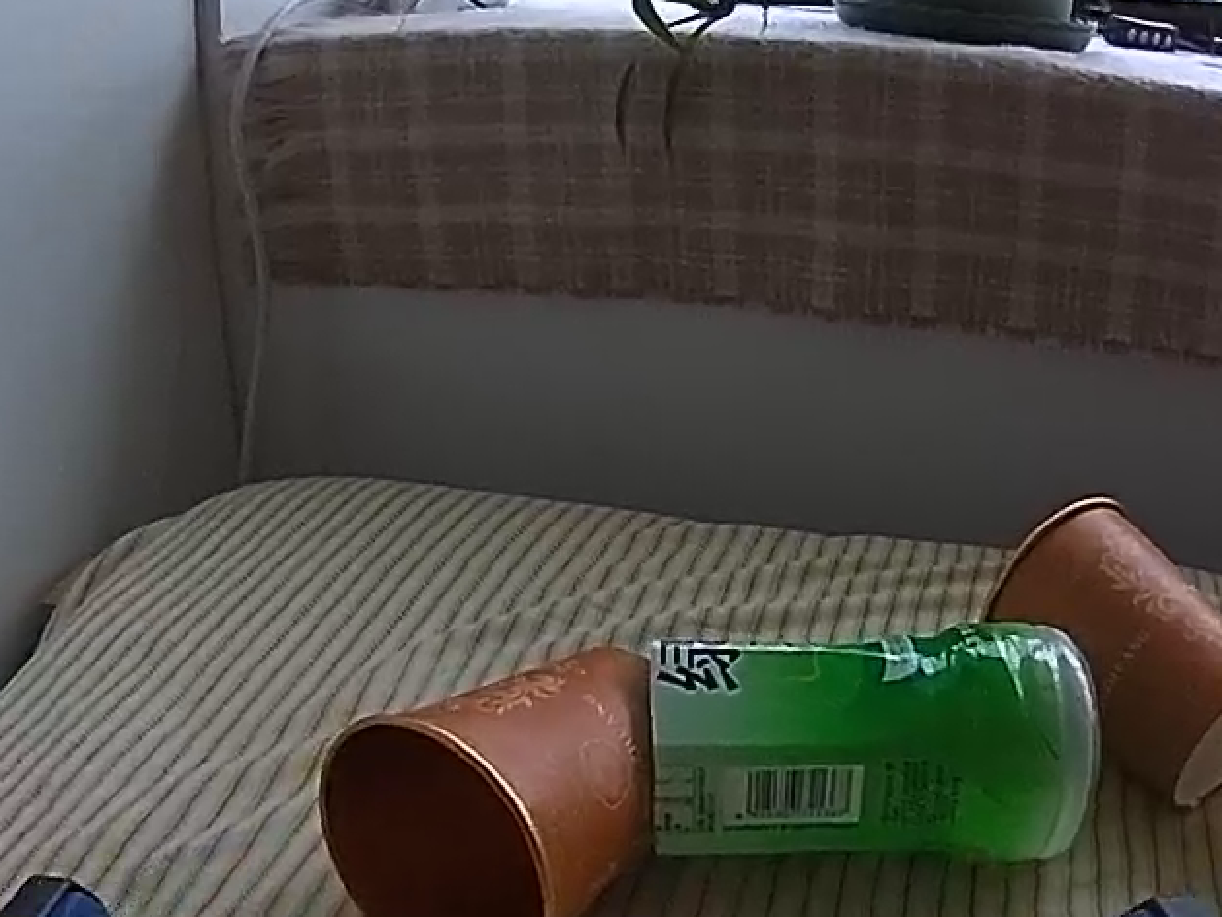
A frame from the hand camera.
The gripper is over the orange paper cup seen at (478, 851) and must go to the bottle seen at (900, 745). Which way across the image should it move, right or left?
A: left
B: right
B: right
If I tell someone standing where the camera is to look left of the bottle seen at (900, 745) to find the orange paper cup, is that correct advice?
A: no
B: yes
B: yes
